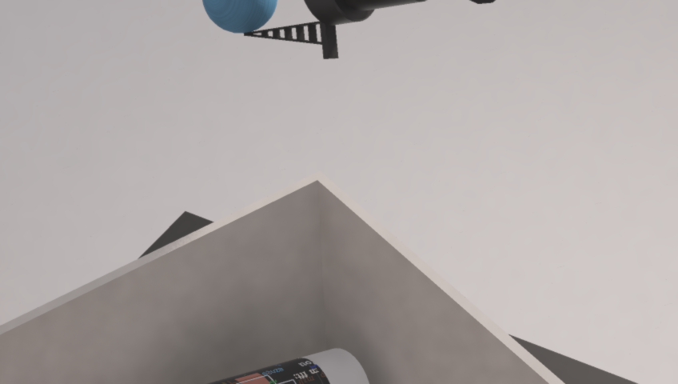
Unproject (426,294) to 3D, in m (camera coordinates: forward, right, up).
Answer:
(0.884, 0.069, -0.080)

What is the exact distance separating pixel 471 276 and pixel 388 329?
139.7 cm

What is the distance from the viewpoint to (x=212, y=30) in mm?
3093

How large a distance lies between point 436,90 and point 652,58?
57.9cm

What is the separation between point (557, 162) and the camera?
2.62 m

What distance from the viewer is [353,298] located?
1.00 meters

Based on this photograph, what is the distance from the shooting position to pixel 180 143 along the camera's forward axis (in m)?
2.71

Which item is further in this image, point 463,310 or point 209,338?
point 209,338

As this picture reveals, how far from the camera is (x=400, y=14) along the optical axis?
312.7 centimetres

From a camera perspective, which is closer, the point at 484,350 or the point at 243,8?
the point at 484,350

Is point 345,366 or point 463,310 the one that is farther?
point 345,366

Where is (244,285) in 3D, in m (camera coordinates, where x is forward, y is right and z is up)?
(0.977, -0.082, -0.081)

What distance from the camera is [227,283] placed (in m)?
0.96

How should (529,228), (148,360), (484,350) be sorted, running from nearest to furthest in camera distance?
1. (484,350)
2. (148,360)
3. (529,228)

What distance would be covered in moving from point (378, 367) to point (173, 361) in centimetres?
18.5

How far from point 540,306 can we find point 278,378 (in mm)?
1407

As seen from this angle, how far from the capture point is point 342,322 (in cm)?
104.3

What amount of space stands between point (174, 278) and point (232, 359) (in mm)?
135

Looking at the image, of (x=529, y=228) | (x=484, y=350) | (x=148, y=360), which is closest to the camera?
(x=484, y=350)

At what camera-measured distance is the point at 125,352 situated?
931mm

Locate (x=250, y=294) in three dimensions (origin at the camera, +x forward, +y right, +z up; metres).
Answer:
(0.989, -0.077, -0.090)

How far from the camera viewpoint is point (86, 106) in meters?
2.84

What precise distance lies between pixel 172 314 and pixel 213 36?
220.2 centimetres
